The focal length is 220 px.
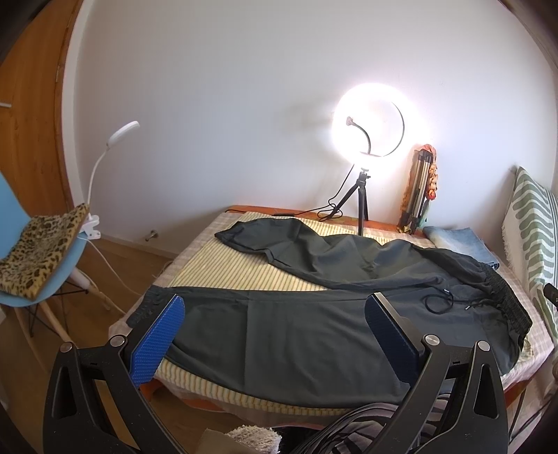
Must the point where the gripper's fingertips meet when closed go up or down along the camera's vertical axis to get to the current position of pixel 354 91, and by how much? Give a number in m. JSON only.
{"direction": "up", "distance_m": 0.400}

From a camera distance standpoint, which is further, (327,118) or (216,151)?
(216,151)

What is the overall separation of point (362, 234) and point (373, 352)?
39.2 centimetres

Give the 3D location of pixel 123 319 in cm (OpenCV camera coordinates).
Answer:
(-28.5, 16.9, 29.5)

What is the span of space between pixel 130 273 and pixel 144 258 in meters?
0.143

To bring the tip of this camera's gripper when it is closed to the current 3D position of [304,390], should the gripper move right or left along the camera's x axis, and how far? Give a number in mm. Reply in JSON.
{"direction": "right", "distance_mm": 37}

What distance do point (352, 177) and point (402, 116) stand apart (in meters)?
0.281

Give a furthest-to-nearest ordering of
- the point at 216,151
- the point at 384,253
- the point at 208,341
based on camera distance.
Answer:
the point at 216,151, the point at 384,253, the point at 208,341

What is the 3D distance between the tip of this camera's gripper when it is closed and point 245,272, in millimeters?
330

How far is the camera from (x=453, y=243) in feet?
1.784

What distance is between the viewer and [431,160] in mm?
542

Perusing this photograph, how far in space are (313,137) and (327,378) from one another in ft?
2.177

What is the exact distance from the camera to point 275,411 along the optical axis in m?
0.199

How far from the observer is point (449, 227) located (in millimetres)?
668

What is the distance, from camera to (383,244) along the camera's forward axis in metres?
0.580

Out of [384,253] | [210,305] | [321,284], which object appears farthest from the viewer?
[384,253]

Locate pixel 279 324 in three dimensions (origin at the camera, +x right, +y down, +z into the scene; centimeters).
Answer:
(0.4, 15.6, 32.3)

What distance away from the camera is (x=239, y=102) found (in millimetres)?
644

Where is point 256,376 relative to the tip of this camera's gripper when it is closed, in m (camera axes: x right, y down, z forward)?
(-0.027, 0.164, 0.106)

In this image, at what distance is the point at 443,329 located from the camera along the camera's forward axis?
0.291m

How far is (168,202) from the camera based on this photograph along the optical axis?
0.903 metres

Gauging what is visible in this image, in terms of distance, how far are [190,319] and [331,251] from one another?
0.341 m

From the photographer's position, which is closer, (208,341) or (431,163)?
(208,341)

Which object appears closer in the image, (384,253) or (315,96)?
(384,253)

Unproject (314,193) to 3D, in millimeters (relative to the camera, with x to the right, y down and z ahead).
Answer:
(136, -125, 749)

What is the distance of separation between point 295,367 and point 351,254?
0.323 meters

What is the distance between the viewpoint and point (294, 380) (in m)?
0.234
